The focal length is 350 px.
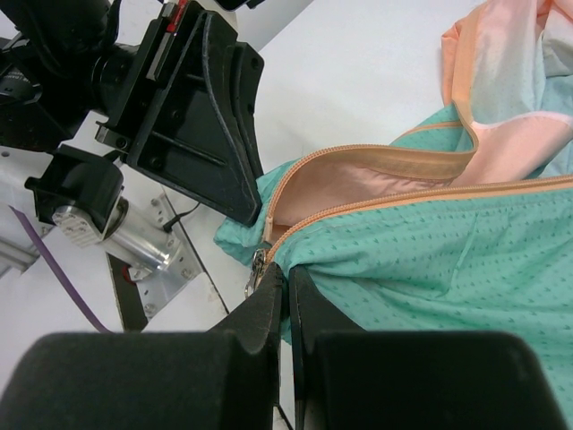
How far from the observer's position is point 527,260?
19.0cm

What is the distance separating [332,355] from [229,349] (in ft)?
0.034

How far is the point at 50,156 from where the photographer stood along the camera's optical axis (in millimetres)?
358

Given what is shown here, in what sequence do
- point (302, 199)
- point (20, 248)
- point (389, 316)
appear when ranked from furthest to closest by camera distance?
point (20, 248)
point (302, 199)
point (389, 316)

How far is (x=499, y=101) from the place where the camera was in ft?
0.991

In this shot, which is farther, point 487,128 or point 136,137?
point 487,128

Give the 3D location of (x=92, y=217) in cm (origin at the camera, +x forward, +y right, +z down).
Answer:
(36.8, -20.9, 0.0)

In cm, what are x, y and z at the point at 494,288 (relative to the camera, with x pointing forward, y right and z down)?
(18.3, 10.7, 3.7)

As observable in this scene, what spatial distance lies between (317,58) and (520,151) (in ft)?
1.267

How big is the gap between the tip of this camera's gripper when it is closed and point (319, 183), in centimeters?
6.5

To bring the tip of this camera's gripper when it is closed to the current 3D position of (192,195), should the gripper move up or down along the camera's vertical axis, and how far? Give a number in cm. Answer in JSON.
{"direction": "up", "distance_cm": 3.5}

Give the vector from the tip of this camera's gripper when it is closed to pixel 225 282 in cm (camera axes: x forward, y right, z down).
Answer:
(24.2, -7.1, 4.9)

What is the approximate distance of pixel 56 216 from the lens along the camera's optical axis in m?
0.354

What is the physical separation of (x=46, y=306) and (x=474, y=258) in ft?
2.035

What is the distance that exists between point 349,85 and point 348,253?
38.1cm

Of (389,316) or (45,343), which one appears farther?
(389,316)

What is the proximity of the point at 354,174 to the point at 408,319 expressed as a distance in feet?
0.284

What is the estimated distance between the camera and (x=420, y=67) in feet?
1.373

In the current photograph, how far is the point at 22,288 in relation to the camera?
629 mm

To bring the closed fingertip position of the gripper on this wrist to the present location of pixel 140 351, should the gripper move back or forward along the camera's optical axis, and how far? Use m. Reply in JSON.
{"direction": "back", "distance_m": 0.115}

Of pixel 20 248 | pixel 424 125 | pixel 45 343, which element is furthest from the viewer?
pixel 20 248

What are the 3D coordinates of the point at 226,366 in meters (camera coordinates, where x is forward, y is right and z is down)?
(0.034, -0.006, 0.015)

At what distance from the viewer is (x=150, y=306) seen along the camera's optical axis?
1.411 feet

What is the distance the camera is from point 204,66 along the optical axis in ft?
0.642

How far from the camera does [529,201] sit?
192 mm

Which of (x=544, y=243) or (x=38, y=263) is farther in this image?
(x=38, y=263)

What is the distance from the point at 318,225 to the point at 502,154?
178mm
